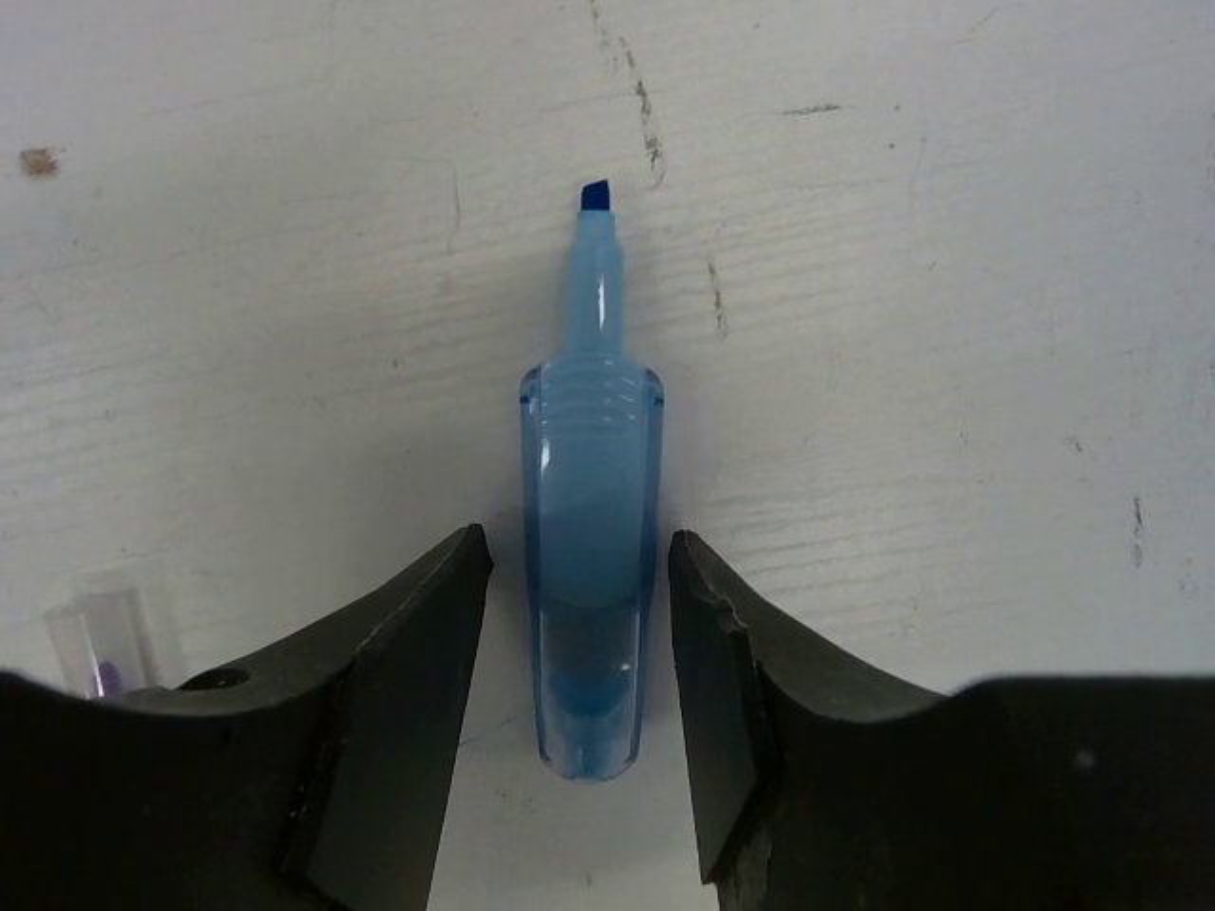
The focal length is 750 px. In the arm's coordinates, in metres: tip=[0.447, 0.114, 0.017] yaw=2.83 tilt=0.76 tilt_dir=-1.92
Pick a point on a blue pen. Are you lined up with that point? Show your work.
Blue pen: pixel (593, 403)
Spot straight below the gripper: (576, 549)
Error right in the image ≈ 0.003 m
Error up in the image ≈ 0.030 m
Image right, in the arm's axes = (cos(yaw), sin(yaw)) = (cos(2.83), sin(2.83)) = (-0.952, 0.307)
Image up, in the arm's axes = (-sin(yaw), cos(yaw)) = (-0.307, -0.952)
Move = error right × image right + error up × image up = 0.003 × (-0.952, 0.307) + 0.030 × (-0.307, -0.952) = (-0.012, -0.028) m
New position = tip + move = (0.447, 0.114) + (-0.012, -0.028) = (0.435, 0.086) m
Distance to move = √((-0.012)² + (-0.028)²) = 0.030 m
Lined up (within 0.02 m)? 0.030 ≥ 0.02, so no
